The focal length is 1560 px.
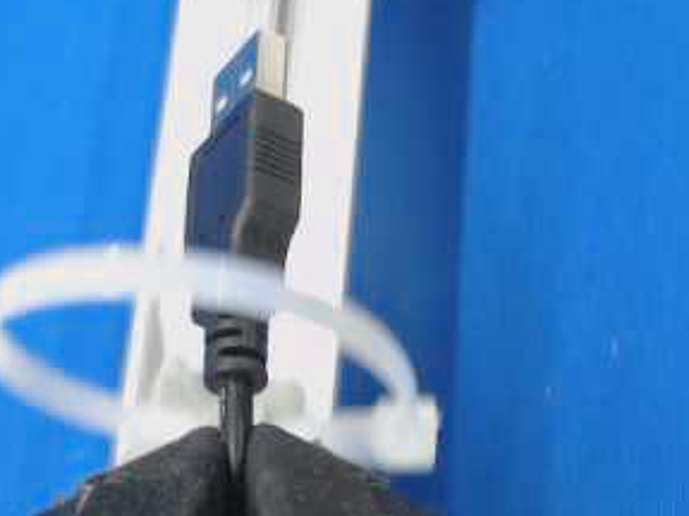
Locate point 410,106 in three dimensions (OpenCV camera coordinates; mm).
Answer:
(11, -25, 267)

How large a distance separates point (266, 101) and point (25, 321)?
0.10 metres

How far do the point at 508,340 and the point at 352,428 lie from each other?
0.06 metres

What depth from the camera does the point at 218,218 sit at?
0.499ft

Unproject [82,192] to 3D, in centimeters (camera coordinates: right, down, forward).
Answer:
(-4.2, -1.1, 25.0)

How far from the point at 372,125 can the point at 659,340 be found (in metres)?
0.06

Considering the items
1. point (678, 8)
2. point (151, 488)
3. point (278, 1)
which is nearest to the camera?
point (151, 488)

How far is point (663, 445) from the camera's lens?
0.805 ft

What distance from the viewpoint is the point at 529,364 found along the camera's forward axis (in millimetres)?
248

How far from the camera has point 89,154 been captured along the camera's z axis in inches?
9.98

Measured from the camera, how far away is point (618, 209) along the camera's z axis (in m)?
0.27

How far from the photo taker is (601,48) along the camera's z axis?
0.28m

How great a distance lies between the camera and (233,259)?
147mm

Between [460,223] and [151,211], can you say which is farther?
[460,223]

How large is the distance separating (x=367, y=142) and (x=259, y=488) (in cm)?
14.0

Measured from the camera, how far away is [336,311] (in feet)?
0.52

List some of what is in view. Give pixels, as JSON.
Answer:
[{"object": "wire", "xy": [247, 189]}]

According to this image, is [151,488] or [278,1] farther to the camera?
[278,1]
